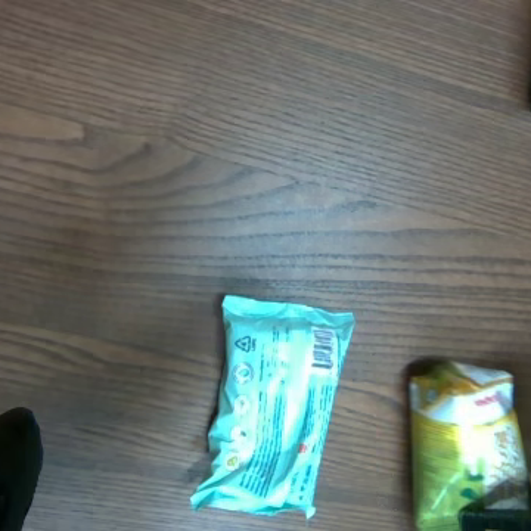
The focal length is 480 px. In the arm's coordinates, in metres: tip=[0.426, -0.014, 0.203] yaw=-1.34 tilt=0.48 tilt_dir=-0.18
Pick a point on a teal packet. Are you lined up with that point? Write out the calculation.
Teal packet: pixel (286, 338)
Going straight down, the gripper lands at: (214, 316)
Error right in the image ≈ 0.041 m
Error up in the image ≈ -0.012 m
Image right, in the arm's axes = (cos(yaw), sin(yaw)) = (cos(-1.34), sin(-1.34)) = (0.229, -0.973)
Image up, in the arm's axes = (-sin(yaw), cos(yaw)) = (0.973, 0.229)
Move = error right · image right + error up · image up = 0.041 · (0.229, -0.973) + (-0.012) · (0.973, 0.229) = (-0.002, -0.043) m
Target = tip + move = (0.426, -0.014) + (-0.002, -0.043) = (0.424, -0.057) m
Distance to move = √((-0.002)² + (-0.043)²) = 0.043 m
Lined up (within 0.02 m)? 0.043 ≥ 0.02, so no
